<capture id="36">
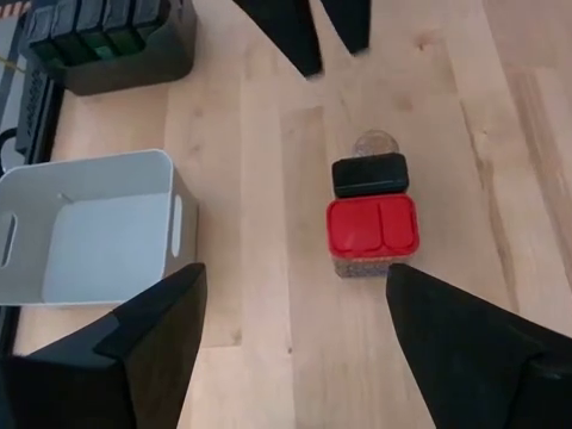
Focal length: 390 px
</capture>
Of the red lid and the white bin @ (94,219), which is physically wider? The white bin
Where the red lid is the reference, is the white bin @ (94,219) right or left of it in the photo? Left
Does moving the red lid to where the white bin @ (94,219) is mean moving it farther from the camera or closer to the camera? Farther
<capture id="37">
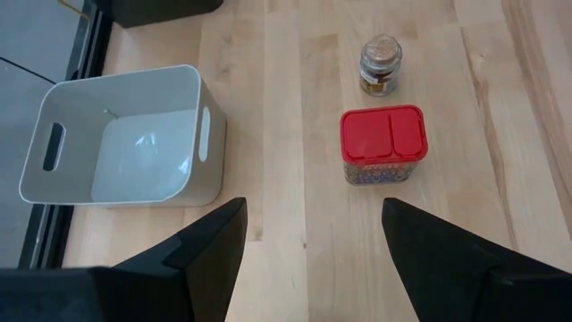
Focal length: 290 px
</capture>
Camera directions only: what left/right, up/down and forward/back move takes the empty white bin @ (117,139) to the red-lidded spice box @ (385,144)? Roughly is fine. 301 millimeters to the right, 18 millimeters down and 153 millimeters back
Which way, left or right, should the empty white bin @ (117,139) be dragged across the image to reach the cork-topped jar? Right
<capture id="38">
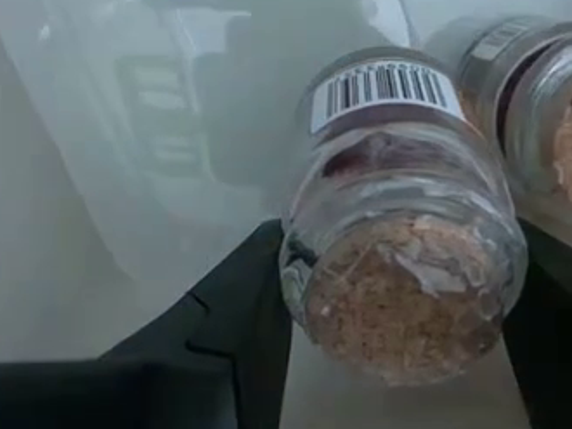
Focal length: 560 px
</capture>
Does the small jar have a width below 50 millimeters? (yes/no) Yes
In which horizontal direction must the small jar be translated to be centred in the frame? Left
